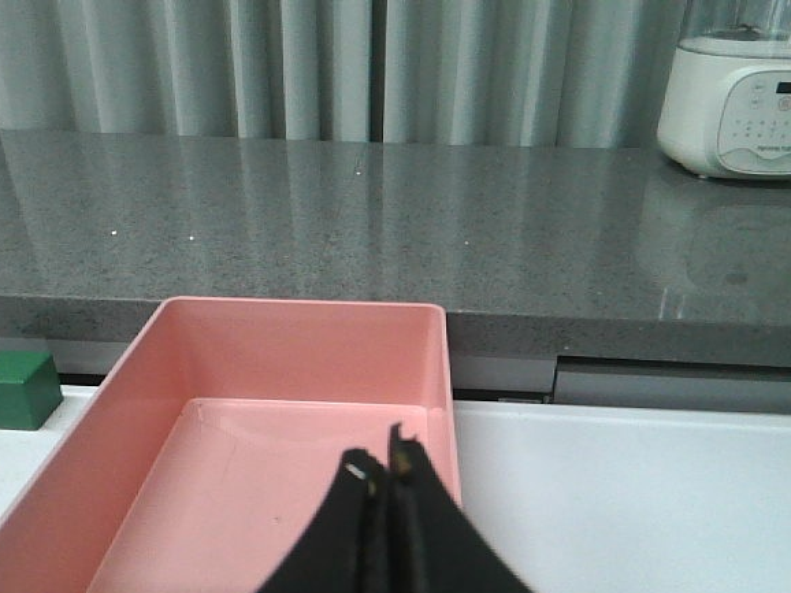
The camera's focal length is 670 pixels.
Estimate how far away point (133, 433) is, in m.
0.499
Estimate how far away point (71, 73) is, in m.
1.176
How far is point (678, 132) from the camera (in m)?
0.961
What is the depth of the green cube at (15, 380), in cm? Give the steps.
True size ≈ 6.8 cm
Edge pixels: (15, 351), (15, 429)
Size in pixels = 429 − 351 = 78 px
Depth = focal length × true size / size in pixels = 670 × 6.8 / 78 = 58.4 cm
